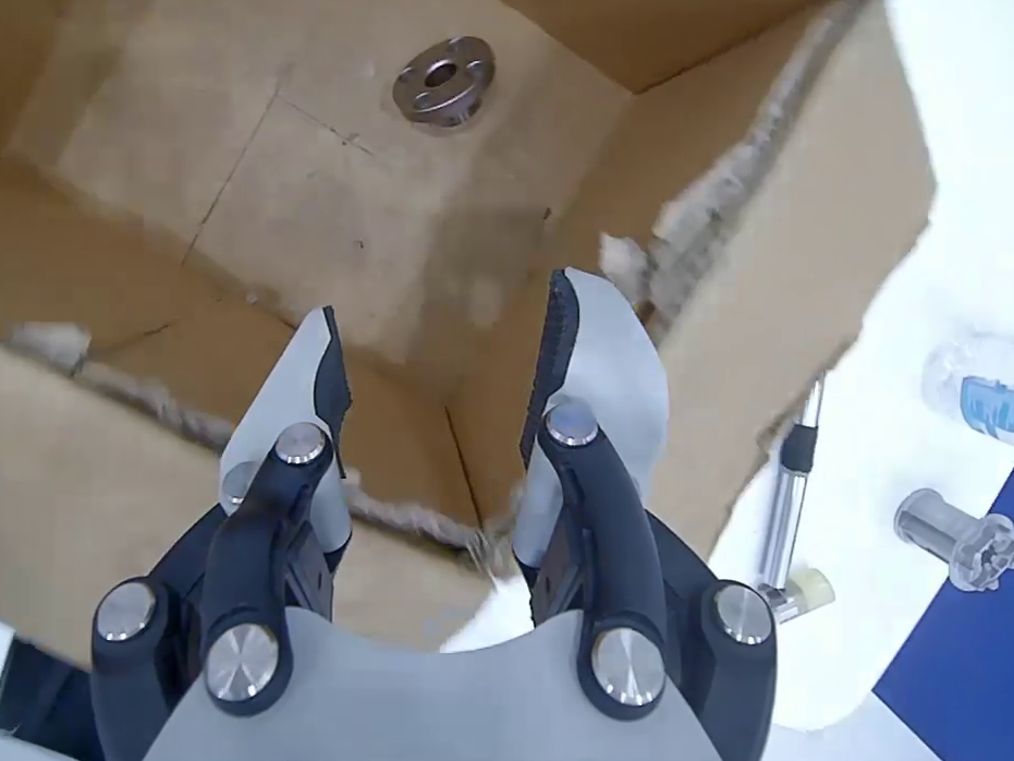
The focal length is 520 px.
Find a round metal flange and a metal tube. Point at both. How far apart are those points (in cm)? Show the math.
Round metal flange: at (446, 84), depth ≈ 28.2 cm
Metal tube: at (793, 487), depth ≈ 36.9 cm
Offset in the image plane ≈ 35.8 cm
Depth offset = 36.9 - 28.2 = 8.7 cm
Distance = √(offset in the image plane² + depth offset²) = √(35.8² + 8.7²) = 36.8 cm
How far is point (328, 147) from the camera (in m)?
0.288
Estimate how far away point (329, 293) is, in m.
0.302
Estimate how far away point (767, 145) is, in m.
0.164
